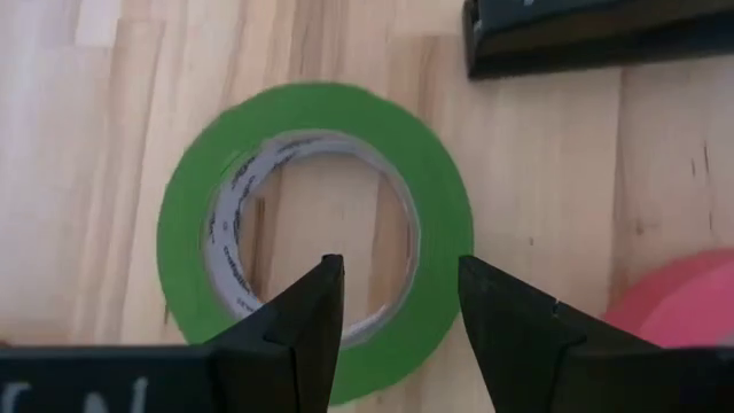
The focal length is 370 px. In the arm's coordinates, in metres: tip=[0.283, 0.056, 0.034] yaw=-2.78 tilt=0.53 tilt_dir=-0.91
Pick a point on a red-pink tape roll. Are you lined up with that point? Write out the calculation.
Red-pink tape roll: at (673, 310)
Where the gripper would land: (410, 273)
Error right in the image ≈ 0.084 m
Error up in the image ≈ -0.012 m
Image right, in the arm's axes = (cos(yaw), sin(yaw)) = (cos(-2.78), sin(-2.78)) = (-0.935, -0.354)
Image up, in the arm's axes = (-sin(yaw), cos(yaw)) = (0.354, -0.935)
Move = error right · image right + error up · image up = 0.084 · (-0.935, -0.354) + (-0.012) · (0.354, -0.935) = (-0.083, -0.019) m
Target = tip + move = (0.283, 0.056) + (-0.083, -0.019) = (0.200, 0.037) m
Distance to move = √((-0.083)² + (-0.019)²) = 0.085 m
Lined up (within 0.02 m)? 0.085 ≥ 0.02, so no
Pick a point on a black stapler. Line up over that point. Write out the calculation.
Black stapler: at (529, 36)
Where the gripper would land: (410, 273)
Error right in the image ≈ 0.046 m
Error up in the image ≈ 0.087 m
Image right, in the arm's axes = (cos(yaw), sin(yaw)) = (cos(-2.78), sin(-2.78)) = (-0.935, -0.354)
Image up, in the arm's axes = (-sin(yaw), cos(yaw)) = (0.354, -0.935)
Move = error right · image right + error up · image up = 0.046 · (-0.935, -0.354) + 0.087 · (0.354, -0.935) = (-0.012, -0.098) m
Target = tip + move = (0.283, 0.056) + (-0.012, -0.098) = (0.271, -0.042) m
Distance to move = √((-0.012)² + (-0.098)²) = 0.099 m
Lined up before the move (within 0.02 m)? 0.099 ≥ 0.02, so no
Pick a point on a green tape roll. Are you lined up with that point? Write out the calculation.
Green tape roll: at (299, 121)
Where the gripper would land: (410, 273)
Error right in the image ≈ -0.039 m
Error up in the image ≈ 0.056 m
Image right, in the arm's axes = (cos(yaw), sin(yaw)) = (cos(-2.78), sin(-2.78)) = (-0.935, -0.354)
Image up, in the arm's axes = (-sin(yaw), cos(yaw)) = (0.354, -0.935)
Move = error right · image right + error up · image up = -0.039 · (-0.935, -0.354) + 0.056 · (0.354, -0.935) = (0.056, -0.039) m
Target = tip + move = (0.283, 0.056) + (0.056, -0.039) = (0.339, 0.017) m
Distance to move = √(0.056² + (-0.039)²) = 0.068 m
Lined up (within 0.02 m)? 0.068 ≥ 0.02, so no
